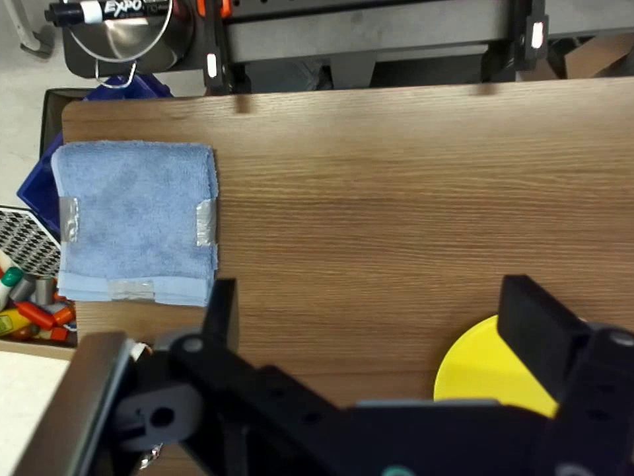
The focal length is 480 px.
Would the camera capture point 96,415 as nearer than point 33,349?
Yes

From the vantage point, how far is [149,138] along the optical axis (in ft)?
1.597

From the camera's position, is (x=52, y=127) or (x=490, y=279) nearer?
(x=490, y=279)

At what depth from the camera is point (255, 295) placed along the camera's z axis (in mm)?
509

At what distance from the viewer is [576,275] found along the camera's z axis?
18.94 inches

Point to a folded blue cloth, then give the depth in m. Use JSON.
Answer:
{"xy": [135, 218], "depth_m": 0.478}

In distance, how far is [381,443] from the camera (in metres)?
0.077

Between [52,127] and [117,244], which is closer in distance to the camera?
[117,244]

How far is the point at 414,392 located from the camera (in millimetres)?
510

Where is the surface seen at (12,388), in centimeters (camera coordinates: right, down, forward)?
(-79.0, 39.1, 121.4)

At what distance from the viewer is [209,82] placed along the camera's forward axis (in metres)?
0.411

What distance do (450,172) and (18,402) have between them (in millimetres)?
1268

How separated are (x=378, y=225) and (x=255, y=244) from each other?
0.126 m

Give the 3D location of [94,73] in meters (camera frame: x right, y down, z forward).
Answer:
(-0.198, -0.147, 0.422)

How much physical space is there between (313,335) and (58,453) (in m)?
0.437

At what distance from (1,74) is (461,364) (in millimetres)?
1271

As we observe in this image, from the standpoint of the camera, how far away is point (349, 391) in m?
0.515

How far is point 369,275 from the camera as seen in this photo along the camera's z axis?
0.496 metres
